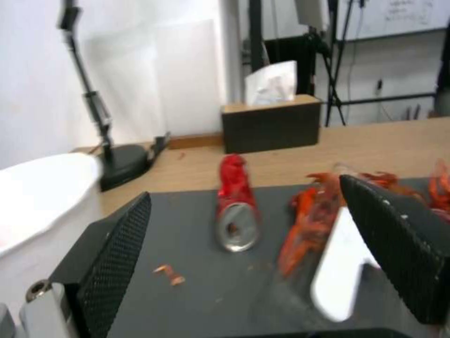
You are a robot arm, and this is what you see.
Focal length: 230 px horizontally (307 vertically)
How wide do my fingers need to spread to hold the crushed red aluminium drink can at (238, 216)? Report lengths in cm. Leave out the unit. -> 5.1
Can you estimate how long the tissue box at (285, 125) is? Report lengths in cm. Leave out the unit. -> 22.0
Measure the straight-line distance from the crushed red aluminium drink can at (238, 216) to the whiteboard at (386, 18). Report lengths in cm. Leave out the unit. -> 253.2
